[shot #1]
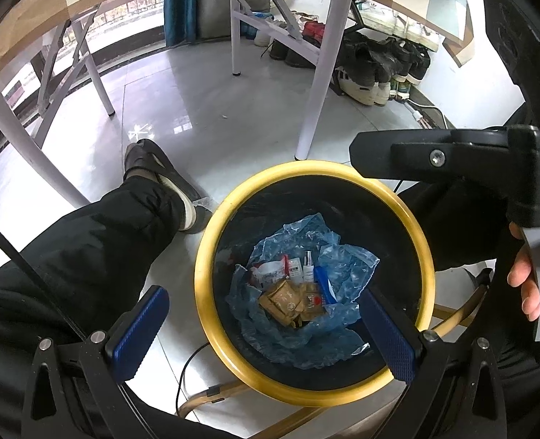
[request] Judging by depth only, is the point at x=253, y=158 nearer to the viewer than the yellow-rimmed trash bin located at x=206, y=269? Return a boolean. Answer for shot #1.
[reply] False
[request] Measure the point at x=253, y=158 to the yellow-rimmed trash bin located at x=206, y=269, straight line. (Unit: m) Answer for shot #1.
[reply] 0.411
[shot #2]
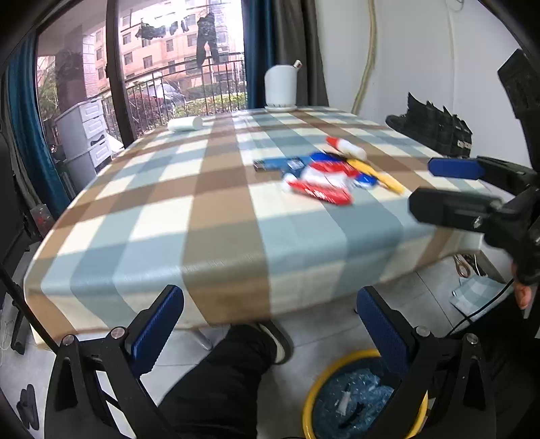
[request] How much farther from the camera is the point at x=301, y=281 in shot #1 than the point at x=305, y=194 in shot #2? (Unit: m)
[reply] 0.154
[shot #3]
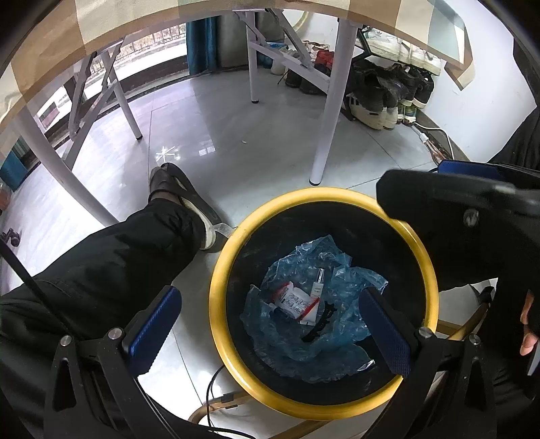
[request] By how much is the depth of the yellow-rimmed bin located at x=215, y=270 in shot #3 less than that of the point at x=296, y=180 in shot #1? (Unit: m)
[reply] 0.053
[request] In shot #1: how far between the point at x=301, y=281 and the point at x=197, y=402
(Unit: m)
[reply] 0.302
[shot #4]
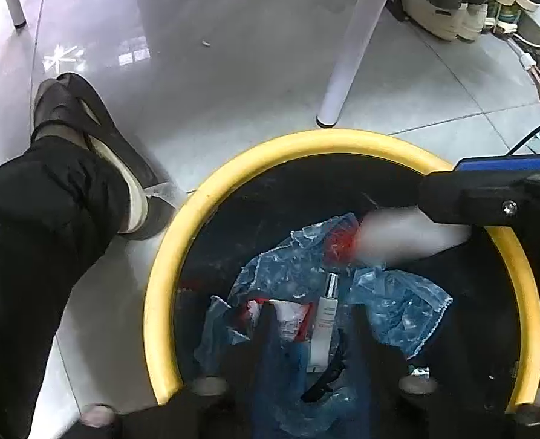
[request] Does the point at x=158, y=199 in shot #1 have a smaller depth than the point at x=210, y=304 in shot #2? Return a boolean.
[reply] False
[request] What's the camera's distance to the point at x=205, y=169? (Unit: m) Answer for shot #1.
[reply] 0.514
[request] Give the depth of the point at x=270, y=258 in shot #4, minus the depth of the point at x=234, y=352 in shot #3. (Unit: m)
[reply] 0.178
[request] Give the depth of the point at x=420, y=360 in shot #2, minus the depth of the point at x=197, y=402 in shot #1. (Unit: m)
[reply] -0.238
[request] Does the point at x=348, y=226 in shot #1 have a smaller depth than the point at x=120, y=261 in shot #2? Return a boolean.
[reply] False
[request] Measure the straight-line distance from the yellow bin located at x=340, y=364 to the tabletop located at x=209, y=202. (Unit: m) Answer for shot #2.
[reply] 0.338
